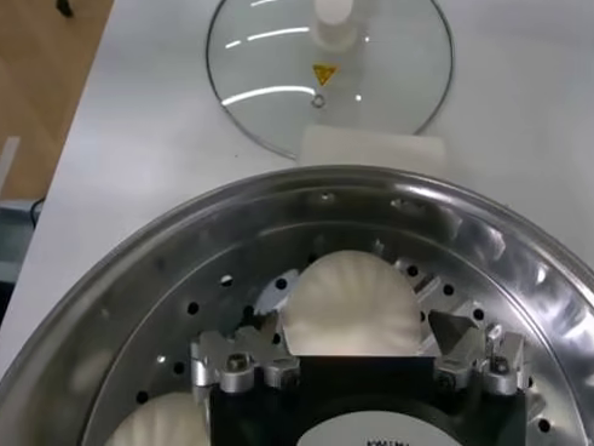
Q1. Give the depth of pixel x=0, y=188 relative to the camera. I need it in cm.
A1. 127.1 centimeters

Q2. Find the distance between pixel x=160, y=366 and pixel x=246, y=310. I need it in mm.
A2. 58 millimeters

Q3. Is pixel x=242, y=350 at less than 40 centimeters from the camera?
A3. Yes

